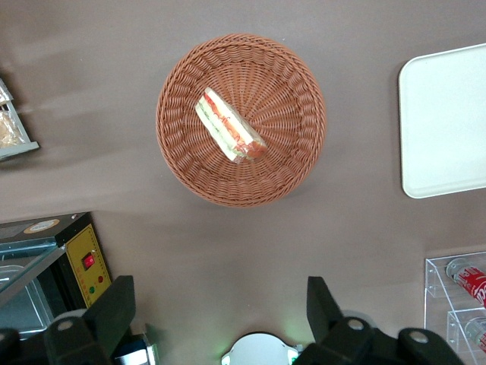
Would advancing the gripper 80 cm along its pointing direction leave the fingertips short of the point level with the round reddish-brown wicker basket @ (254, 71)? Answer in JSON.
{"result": false}
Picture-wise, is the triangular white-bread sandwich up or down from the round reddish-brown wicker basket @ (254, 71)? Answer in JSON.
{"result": "down"}
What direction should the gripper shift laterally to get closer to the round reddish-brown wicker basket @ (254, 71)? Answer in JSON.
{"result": "right"}
